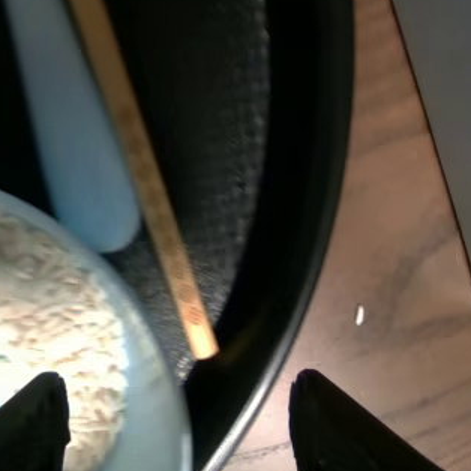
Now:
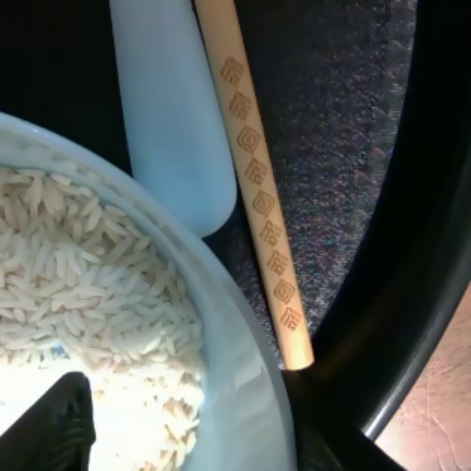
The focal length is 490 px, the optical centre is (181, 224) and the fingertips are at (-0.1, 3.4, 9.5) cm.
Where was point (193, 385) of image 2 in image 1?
[119, 374]
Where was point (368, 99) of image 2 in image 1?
[238, 130]
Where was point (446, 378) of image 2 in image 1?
[328, 350]
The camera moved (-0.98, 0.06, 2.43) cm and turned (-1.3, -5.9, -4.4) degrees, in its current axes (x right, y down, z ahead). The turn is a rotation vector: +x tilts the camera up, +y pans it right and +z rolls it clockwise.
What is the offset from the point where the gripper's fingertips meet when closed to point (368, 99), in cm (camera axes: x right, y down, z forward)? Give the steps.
In image 1: (238, 130)
Lens distortion: small
Corrected for the turn = (238, 130) rotated by (1.3, 5.9, 4.4) degrees = (298, 123)
Parallax in x = 298 − 368 = -70 px
Pixels from centre = 298 − 181 = 117 px
Depth = (focal length × move right − pixels from centre × move ahead) / parallax = (490 × (-0.98) − 117 × 2.43) / (-70) = (-480.2 − 284.31) / (-70) = -764.51 / (-70) = 10.9 cm
Right of the camera = (x − centre x) × depth / focal length = (368 − 181) × 10.9 / 490 = 4.2 cm
Down from the camera = (y − centre y) × depth / focal length = (99 − 224) × 10.9 / 490 = -2.8 cm
From the fingertips = (right, down, depth) − fingertips = (4.2, -2.8, 10.9) − (-0.1, 3.4, 9.5) = (4.3, -6.2, 1.4) cm
Between the fingers? no
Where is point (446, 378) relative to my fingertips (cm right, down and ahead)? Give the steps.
In image 1: (328, 350)
Lens distortion: small
Corrected for the turn = (328, 350) rotated by (1.3, 5.9, 4.4) degrees = (374, 356)
Parallax in x = 374 − 446 = -72 px
Pixels from centre = 374 − 181 = 193 px
Depth = (focal length × move right − pixels from centre × move ahead) / parallax = (490 × (-0.98) − 193 × 2.43) / (-72) = (-480.2 − 468.99) / (-72) = -949.19 / (-72) = 13.2 cm
Right of the camera = (x − centre x) × depth / focal length = (446 − 181) × 13.2 / 490 = 7.1 cm
Down from the camera = (y − centre y) × depth / focal length = (378 − 224) × 13.2 / 490 = 4.1 cm
From the fingertips = (right, down, depth) − fingertips = (7.1, 4.1, 13.2) − (-0.1, 3.4, 9.5) = (7.2, 0.7, 3.7) cm
Between the fingers? no
